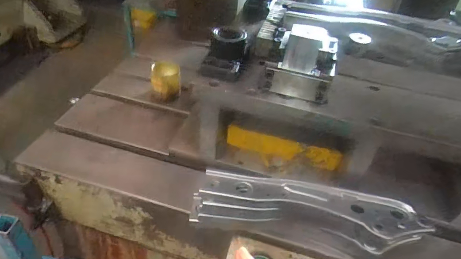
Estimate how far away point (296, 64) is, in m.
0.596
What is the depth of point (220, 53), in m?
0.633
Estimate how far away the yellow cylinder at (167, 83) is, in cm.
95.4
